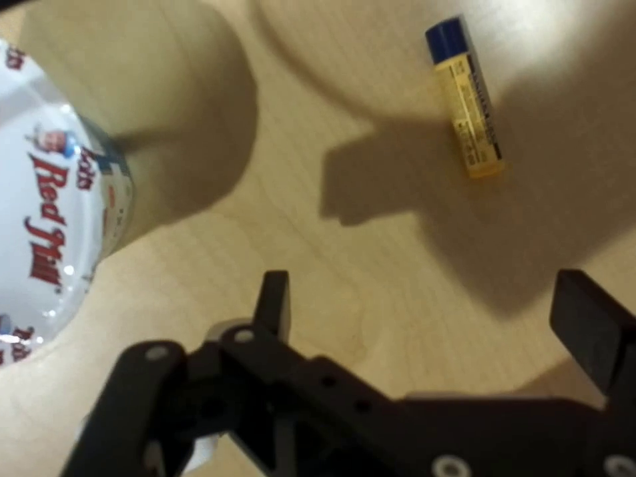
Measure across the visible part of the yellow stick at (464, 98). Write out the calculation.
Real size ~ 1.8 cm
Edge pixels: (446, 104), (487, 91)
Size in the image = sqrt((487 - 446)**2 + (104 - 91)**2) = 43 px
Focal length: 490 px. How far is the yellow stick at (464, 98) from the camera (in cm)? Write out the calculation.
Distance = focal length * real size / size in the image = 490 * 1.8 / 43 = 20.5 cm
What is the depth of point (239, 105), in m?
0.211
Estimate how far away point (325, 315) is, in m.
0.230
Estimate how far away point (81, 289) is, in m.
0.132
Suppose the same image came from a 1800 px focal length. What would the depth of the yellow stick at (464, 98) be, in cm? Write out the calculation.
Distance = focal length * real size / size in the image = 1800 * 1.8 / 43 = 75.3 cm
